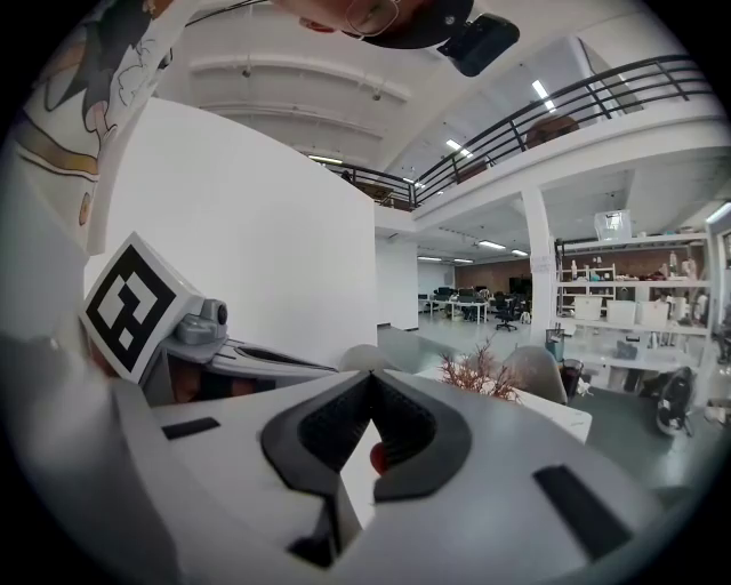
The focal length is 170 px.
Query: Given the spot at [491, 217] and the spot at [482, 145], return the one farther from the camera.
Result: spot at [491, 217]
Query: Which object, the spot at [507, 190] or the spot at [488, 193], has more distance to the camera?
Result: spot at [488, 193]
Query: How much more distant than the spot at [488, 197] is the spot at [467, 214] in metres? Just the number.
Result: 0.55
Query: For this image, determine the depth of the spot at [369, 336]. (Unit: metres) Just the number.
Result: 1.59
